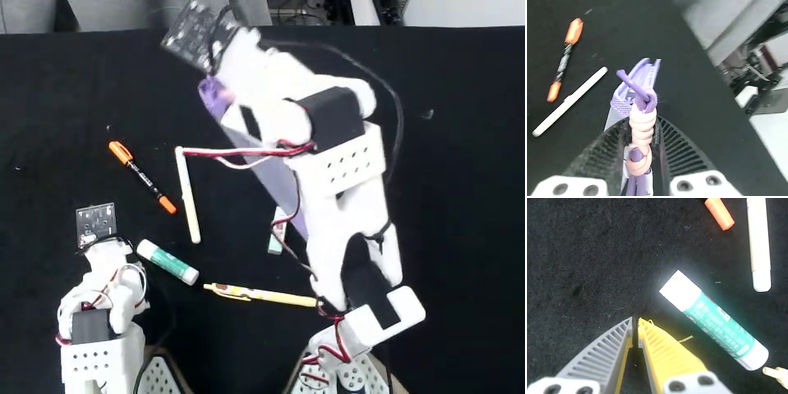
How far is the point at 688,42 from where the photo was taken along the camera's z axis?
0.420 meters

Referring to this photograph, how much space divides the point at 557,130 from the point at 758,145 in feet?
1.406

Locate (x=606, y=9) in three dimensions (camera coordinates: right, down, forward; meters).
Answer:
(-0.096, -0.168, 0.365)

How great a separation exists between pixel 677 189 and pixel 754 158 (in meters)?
0.429

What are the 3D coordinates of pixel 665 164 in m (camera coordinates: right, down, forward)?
(0.005, 0.033, 0.090)

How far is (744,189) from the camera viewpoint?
40.1 centimetres

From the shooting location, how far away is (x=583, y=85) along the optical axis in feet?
1.037

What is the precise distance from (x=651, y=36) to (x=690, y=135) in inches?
8.77

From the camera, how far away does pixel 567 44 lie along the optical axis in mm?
326

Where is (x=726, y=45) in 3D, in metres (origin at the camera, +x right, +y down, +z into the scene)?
(0.246, -0.171, 0.640)

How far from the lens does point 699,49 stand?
427 mm

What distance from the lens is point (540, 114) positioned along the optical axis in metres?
0.292

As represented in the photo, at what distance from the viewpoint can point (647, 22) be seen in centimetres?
39.4

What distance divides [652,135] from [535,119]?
0.246 metres

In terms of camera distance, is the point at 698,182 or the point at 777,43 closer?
the point at 698,182

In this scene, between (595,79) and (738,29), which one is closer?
(595,79)

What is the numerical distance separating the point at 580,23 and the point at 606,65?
9.0 centimetres

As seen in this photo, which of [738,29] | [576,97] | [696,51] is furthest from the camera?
[738,29]

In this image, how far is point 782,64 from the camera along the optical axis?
4.522 ft

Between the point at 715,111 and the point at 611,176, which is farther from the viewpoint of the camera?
the point at 715,111

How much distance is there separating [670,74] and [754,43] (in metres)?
1.456

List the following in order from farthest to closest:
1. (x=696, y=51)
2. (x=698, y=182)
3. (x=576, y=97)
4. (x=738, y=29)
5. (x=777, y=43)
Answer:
(x=777, y=43), (x=738, y=29), (x=696, y=51), (x=576, y=97), (x=698, y=182)

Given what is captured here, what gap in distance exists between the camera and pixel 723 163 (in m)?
0.395
